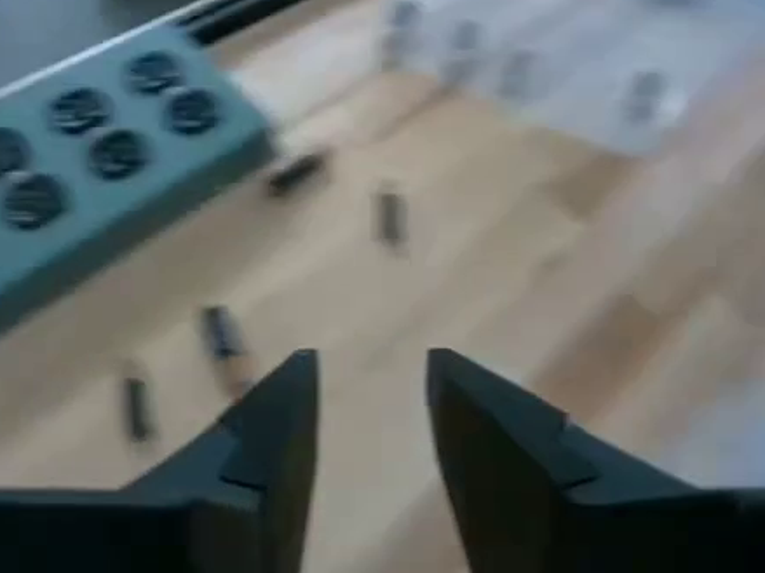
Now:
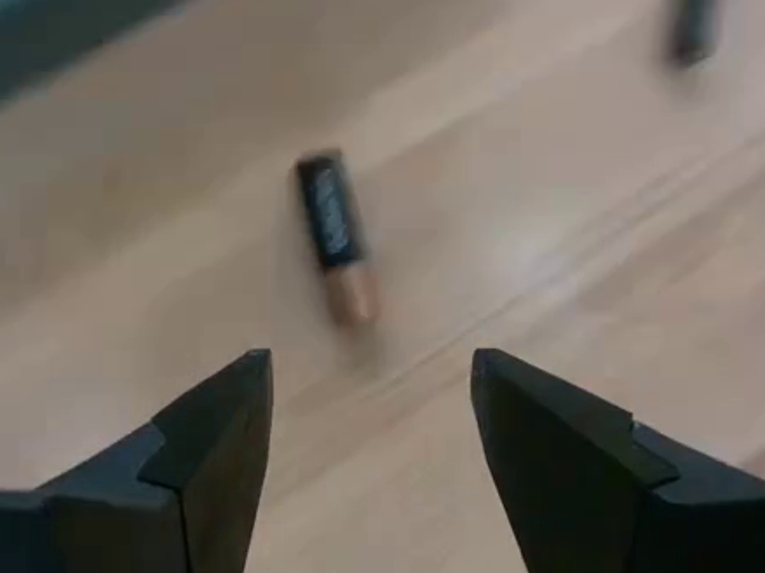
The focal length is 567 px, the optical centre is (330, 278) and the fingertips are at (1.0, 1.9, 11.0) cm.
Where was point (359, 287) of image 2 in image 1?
[243, 366]
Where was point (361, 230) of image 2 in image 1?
[243, 341]
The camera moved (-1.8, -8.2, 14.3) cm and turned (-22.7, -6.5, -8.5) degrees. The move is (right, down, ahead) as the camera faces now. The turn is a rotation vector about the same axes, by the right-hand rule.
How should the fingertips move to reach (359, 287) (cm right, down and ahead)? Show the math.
Match in image 1: (243, 366)
Lens distortion: small
With the camera's turn undone = (243, 366) rotated by (22.7, 6.5, 8.5) degrees = (312, 129)
Shift in y = 129 - 287 = -158 px
Pixels from centre = 129 - 278 = -149 px
Depth = (focal length · move down - pixels from centre · move ahead) / shift = (567 · (-8.2) - (-149) · 14.3) / (-158) = (-4649.4 - (-2130.7)) / (-158) = -2518.7 / (-158) = 15.9 cm
Right of the camera = (x - centre x) · depth / focal length = (359 - 330) · 15.9 / 567 = 0.8 cm
Down from the camera = (y - centre y) · depth / focal length = (287 - 278) · 15.9 / 567 = 0.3 cm
Offset = (right, down, depth) - fingertips = (0.8, 0.3, 15.9) - (1.0, 1.9, 11.0) = (-0.2, -1.6, 4.9) cm
Would the fingertips close on that exact spot? no
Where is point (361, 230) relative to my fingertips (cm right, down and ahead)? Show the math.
Match in image 1: (243, 341)
Lens distortion: small
With the camera's turn undone = (243, 341) rotated by (22.7, 6.5, 8.5) degrees = (315, 103)
Shift in y = 103 - 230 = -127 px
Pixels from centre = 103 - 278 = -175 px
Depth = (focal length · move down - pixels from centre · move ahead) / shift = (567 · (-8.2) - (-175) · 14.3) / (-127) = (-4649.4 - (-2502.5)) / (-127) = -2146.9 / (-127) = 16.9 cm
Right of the camera = (x - centre x) · depth / focal length = (361 - 330) · 16.9 / 567 = 0.9 cm
Down from the camera = (y - centre y) · depth / focal length = (230 - 278) · 16.9 / 567 = -1.4 cm
Offset = (right, down, depth) - fingertips = (0.9, -1.4, 16.9) - (1.0, 1.9, 11.0) = (-0.1, -3.3, 5.9) cm
Would the fingertips close on that exact spot? no
